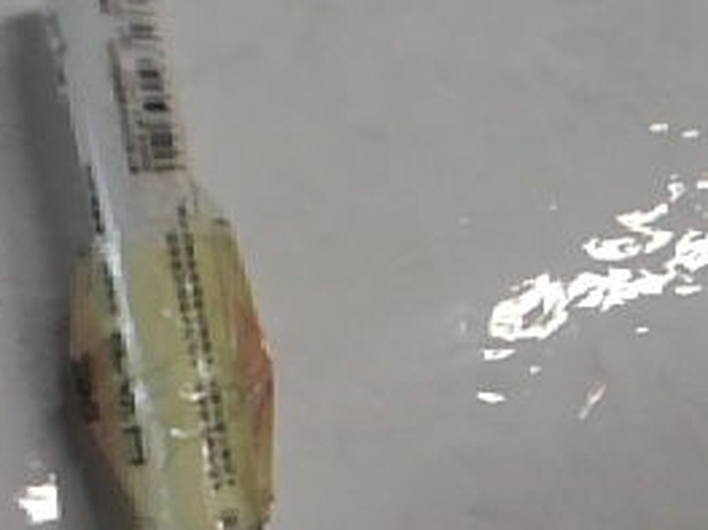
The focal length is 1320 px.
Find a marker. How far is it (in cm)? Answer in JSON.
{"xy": [170, 359], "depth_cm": 17.6}
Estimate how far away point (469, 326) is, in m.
0.223
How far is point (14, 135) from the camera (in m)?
0.193
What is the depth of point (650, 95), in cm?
24.3
